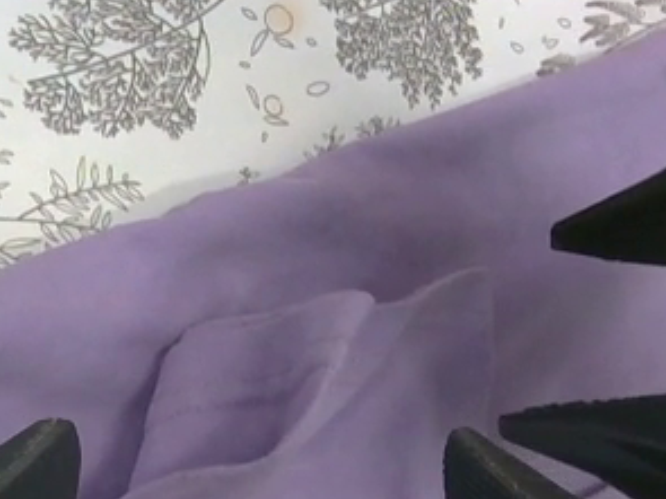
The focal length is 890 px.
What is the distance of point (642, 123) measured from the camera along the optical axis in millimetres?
332

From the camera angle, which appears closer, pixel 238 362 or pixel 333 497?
pixel 238 362

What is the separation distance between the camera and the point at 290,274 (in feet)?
0.796

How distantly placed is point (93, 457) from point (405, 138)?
13.3cm

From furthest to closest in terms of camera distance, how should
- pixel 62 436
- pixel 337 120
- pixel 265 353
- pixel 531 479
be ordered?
pixel 337 120, pixel 265 353, pixel 62 436, pixel 531 479

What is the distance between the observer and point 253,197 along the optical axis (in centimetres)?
24.0

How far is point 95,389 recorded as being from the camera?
0.218 meters

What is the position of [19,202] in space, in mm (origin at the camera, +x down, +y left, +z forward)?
(-12, 79, 220)

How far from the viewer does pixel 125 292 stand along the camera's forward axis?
220 millimetres

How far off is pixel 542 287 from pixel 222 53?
131 mm

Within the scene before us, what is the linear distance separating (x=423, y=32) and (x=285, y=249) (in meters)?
0.094

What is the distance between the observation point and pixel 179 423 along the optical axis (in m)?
0.206

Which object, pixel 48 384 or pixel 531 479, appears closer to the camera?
pixel 531 479

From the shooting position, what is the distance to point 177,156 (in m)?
0.243

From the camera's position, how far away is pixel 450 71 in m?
0.295

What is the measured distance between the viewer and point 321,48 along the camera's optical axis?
27.1cm

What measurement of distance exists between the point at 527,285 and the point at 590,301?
2.9 centimetres

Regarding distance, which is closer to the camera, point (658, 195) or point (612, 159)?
point (658, 195)

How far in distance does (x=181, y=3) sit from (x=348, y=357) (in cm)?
11.1

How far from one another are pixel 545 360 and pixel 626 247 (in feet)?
0.169

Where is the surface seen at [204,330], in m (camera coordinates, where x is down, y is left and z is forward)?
(0.020, 0.032, 0.218)

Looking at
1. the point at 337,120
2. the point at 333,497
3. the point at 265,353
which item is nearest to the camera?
the point at 265,353

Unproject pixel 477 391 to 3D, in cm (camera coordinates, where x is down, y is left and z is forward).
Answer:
(4.1, -4.1, 25.3)
